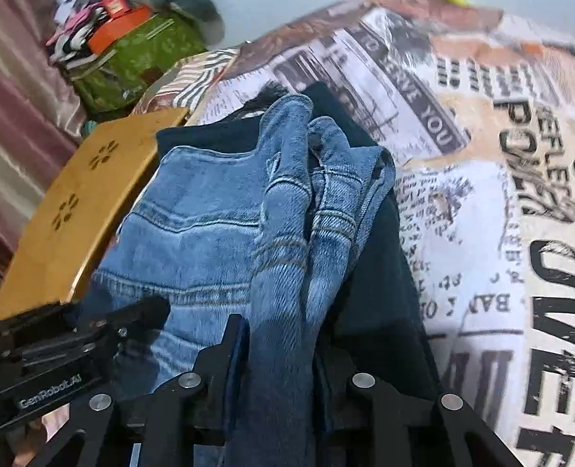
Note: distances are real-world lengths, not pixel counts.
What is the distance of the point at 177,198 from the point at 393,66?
264 mm

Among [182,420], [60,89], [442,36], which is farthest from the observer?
[60,89]

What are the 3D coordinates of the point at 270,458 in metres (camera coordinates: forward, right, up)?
(0.070, -0.004, -0.068)

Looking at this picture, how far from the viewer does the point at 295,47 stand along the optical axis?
33.4 centimetres

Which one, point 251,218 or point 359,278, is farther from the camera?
point 251,218

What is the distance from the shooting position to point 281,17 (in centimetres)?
102.2

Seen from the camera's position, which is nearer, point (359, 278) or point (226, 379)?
point (226, 379)

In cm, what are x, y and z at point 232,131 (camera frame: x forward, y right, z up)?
(23.6, -4.5, 8.7)

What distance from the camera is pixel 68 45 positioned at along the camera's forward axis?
2.722ft

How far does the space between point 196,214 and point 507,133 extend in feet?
0.94

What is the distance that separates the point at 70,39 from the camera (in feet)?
2.67

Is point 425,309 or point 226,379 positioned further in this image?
point 425,309

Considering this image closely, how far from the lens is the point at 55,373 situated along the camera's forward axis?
0.261ft

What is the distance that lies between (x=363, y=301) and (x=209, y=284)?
0.249ft

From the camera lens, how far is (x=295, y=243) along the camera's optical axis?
0.348 ft

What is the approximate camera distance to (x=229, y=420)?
0.205ft

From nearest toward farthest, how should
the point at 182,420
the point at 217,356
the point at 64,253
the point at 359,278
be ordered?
the point at 182,420
the point at 217,356
the point at 359,278
the point at 64,253

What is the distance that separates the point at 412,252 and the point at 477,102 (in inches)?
7.95

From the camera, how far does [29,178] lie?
96.8 cm

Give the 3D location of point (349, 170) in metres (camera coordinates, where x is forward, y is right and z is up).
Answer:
(0.139, 0.030, 0.030)

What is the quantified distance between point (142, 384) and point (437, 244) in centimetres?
19.1

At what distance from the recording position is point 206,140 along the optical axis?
9.43 inches

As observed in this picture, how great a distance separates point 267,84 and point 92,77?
1.23m
